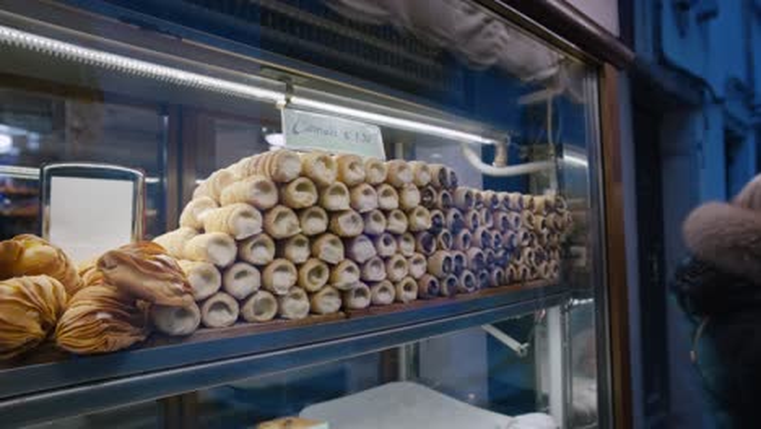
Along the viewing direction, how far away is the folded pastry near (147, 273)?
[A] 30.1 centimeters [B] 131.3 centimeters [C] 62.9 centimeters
C
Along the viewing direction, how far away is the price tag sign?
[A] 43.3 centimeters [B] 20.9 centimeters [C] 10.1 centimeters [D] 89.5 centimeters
D
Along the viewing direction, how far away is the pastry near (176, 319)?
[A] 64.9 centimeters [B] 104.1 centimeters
A
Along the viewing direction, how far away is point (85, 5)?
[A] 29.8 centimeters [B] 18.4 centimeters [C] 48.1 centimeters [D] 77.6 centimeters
D
